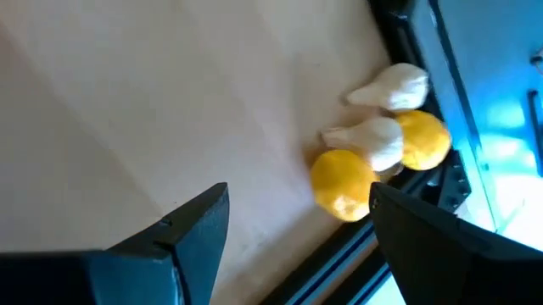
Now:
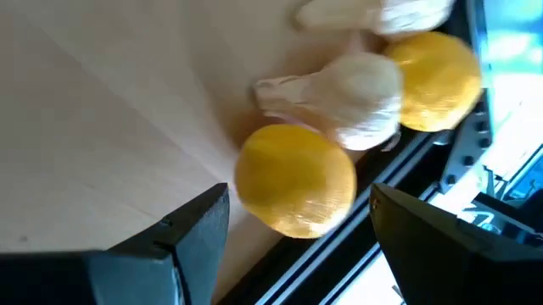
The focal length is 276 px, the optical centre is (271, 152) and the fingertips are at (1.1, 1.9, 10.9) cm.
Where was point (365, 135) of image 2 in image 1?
[384, 158]
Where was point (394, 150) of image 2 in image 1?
[401, 177]
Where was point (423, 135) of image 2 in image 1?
[420, 176]
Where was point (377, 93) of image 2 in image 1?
[390, 136]
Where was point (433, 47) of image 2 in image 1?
[418, 117]
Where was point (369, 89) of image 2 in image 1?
[386, 133]
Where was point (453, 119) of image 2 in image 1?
[436, 161]
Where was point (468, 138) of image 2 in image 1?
[451, 185]
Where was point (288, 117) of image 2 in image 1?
[341, 148]
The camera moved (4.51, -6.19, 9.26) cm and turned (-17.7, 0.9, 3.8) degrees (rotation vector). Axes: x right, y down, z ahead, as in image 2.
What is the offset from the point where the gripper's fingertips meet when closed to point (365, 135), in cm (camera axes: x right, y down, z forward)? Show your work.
Match in image 1: (384, 158)
Lens distortion: small
Corrected for the turn = (384, 158) rotated by (17.7, -0.9, -3.8) degrees = (381, 63)
Shift in y = 63 - 135 = -72 px
Pixels from centre = 63 - 152 = -89 px
Depth = (focal length · move down - pixels from centre · move ahead) / shift = (276 · (-6.19) - (-89) · 9.26) / (-72) = (-1708.44 - (-824.14)) / (-72) = -884.3 / (-72) = 12.3 cm
Right of the camera = (x - centre x) · depth / focal length = (365 - 271) · 12.3 / 276 = 4.2 cm
Down from the camera = (y - centre y) · depth / focal length = (135 - 152) · 12.3 / 276 = -0.8 cm
From the fingertips = (right, down, depth) - fingertips = (4.2, -0.8, 12.3) - (1.1, 1.9, 10.9) = (3.1, -2.7, 1.4) cm
Would closing now pinch that exact spot? no
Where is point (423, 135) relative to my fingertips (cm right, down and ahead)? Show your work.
Match in image 1: (420, 176)
Lens distortion: small
Corrected for the turn = (420, 176) rotated by (17.7, -0.9, -3.8) degrees = (417, 80)
Shift in y = 80 - 135 = -55 px
Pixels from centre = 80 - 152 = -72 px
Depth = (focal length · move down - pixels from centre · move ahead) / shift = (276 · (-6.19) - (-72) · 9.26) / (-55) = (-1708.44 - (-666.72)) / (-55) = -1041.72 / (-55) = 18.9 cm
Right of the camera ≈ 10.6 cm
Down from the camera ≈ -1.1 cm
From the fingertips = (right, down, depth) - fingertips = (10.6, -1.1, 18.9) - (1.1, 1.9, 10.9) = (9.5, -3.0, 8.0) cm
Would closing now pinch that exact spot? no
